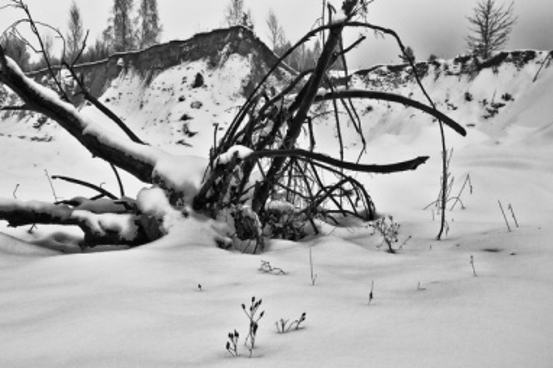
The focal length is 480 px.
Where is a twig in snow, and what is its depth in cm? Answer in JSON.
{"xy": [252, 323], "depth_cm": 145.5}
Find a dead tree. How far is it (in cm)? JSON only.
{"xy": [219, 183], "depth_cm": 282.4}
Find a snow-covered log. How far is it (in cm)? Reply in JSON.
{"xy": [47, 105], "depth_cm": 289.3}
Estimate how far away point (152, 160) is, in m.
3.006
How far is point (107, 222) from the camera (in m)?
2.859
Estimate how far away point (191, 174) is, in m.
2.907
